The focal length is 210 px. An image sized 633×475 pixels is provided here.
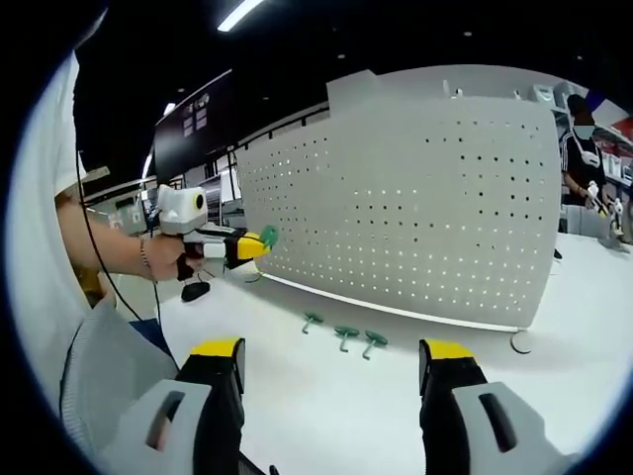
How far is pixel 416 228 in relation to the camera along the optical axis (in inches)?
12.23

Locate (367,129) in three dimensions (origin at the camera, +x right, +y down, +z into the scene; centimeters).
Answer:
(6.3, -18.7, 30.2)

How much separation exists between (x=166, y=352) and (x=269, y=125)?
15.338ft

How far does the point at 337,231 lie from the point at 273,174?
20.8 cm

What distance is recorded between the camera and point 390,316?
1.238ft

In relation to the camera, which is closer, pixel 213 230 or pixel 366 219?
pixel 213 230

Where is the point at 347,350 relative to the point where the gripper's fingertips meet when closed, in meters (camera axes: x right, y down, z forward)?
(0.019, 0.118, 0.178)

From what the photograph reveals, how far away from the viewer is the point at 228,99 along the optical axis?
0.566 metres

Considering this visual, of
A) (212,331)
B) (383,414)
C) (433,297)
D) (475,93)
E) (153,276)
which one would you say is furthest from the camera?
(475,93)

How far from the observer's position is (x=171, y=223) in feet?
0.780

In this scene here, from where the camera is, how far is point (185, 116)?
0.632 meters

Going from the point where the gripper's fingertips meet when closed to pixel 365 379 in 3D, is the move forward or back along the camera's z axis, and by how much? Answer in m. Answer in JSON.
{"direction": "forward", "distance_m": 0.118}

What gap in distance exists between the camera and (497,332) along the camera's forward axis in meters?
0.254

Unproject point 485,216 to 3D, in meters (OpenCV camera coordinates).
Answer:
(0.226, -0.039, 0.239)

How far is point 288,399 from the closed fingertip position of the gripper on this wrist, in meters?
0.193

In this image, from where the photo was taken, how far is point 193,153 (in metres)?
0.680

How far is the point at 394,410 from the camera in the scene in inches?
7.38

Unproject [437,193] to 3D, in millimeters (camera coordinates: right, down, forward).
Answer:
(161, -74, 274)

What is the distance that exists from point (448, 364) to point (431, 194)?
0.270 meters

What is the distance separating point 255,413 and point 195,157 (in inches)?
34.68

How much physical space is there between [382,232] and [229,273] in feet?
1.812

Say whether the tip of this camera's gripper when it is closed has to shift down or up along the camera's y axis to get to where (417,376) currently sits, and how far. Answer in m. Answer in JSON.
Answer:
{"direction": "down", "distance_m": 0.131}

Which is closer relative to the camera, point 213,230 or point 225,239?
point 225,239

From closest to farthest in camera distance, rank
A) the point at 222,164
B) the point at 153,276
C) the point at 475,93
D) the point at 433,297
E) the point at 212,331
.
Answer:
the point at 153,276
the point at 433,297
the point at 212,331
the point at 475,93
the point at 222,164

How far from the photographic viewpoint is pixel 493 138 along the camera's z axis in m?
0.195

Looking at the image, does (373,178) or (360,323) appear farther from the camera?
(360,323)

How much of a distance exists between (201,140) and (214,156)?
0.111 metres
